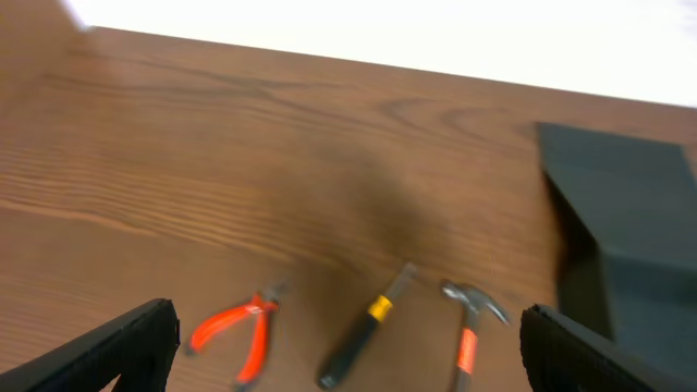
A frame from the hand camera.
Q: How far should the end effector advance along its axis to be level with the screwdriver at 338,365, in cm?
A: Close to 14.5 cm.
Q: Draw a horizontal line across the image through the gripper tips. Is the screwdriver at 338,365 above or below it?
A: The screwdriver at 338,365 appears below the gripper tips in the image.
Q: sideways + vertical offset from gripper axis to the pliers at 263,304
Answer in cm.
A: You'd move 8.7 cm to the left and 17.7 cm down.
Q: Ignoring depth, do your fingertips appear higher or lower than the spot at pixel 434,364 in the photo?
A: The fingertips are higher in the photo.
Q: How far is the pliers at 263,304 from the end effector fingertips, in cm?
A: It's 27.8 cm.
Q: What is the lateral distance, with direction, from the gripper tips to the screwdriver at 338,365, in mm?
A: Something like 11 mm to the left.
